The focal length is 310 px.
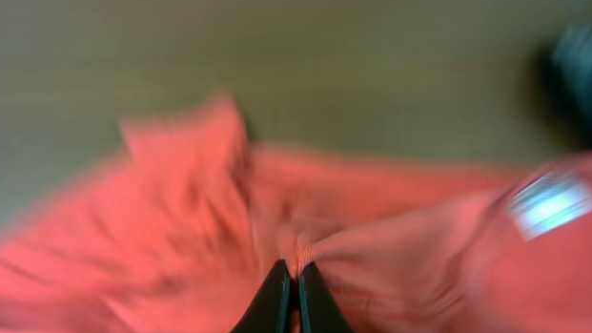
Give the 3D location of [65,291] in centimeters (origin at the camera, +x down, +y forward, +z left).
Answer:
(8.7, 21.5, 16.2)

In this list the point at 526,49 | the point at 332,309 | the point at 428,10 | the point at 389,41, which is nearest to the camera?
the point at 332,309

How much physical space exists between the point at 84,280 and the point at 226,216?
10.9 centimetres

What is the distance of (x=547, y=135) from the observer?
1.195 ft

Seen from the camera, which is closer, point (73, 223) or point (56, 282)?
point (56, 282)

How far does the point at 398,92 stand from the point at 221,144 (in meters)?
0.22

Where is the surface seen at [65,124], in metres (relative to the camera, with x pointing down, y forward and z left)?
(-0.039, 0.284, 0.213)

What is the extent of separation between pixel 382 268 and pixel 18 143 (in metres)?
0.33

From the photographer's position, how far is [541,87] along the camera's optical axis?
40.4cm

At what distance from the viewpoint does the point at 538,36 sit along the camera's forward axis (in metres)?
0.42

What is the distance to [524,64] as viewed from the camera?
16.89 inches

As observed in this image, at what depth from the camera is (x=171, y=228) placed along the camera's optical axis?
9.80 inches

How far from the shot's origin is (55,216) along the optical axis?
0.24 meters

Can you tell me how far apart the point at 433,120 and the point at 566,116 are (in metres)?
0.18

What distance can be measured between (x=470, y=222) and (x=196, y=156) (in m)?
0.25

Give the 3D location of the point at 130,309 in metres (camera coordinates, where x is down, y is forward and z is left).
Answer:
(0.099, 0.214, 0.115)

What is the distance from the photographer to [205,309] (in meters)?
0.22

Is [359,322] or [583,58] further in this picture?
[583,58]

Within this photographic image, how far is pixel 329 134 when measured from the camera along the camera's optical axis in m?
0.32

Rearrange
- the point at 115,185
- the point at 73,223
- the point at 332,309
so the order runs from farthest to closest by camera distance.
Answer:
1. the point at 115,185
2. the point at 73,223
3. the point at 332,309

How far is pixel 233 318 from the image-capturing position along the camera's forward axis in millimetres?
221

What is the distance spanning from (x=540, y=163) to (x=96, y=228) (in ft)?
1.45

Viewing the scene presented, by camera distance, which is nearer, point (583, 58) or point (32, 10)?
point (32, 10)
